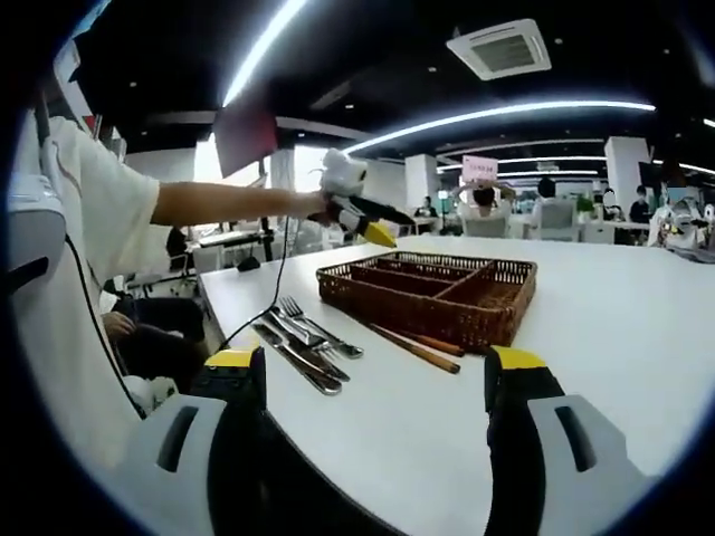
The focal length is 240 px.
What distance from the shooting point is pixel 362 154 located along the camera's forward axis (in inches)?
228.52

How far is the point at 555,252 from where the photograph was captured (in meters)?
0.642

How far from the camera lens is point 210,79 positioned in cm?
194.3

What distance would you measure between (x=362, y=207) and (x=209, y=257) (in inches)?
100.48

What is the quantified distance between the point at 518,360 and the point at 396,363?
0.164m

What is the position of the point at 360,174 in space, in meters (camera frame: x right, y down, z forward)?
(-0.017, -0.129, 0.398)

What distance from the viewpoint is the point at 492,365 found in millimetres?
92

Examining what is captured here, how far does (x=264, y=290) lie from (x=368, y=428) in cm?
42.5

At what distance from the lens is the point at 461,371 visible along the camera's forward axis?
197mm

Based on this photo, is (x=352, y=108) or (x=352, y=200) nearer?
(x=352, y=200)

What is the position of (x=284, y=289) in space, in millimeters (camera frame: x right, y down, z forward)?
(-191, 91, 495)

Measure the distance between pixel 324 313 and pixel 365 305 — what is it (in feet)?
0.252

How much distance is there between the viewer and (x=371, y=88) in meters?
2.964

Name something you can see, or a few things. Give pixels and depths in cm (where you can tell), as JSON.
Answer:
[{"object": "white table", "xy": [626, 335]}, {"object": "loose cutlery", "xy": [304, 338], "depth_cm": 27.9}]

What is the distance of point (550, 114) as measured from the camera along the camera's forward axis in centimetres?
261.2

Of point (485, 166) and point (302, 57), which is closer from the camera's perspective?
point (302, 57)

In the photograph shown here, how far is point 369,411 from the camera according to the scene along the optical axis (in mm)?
160
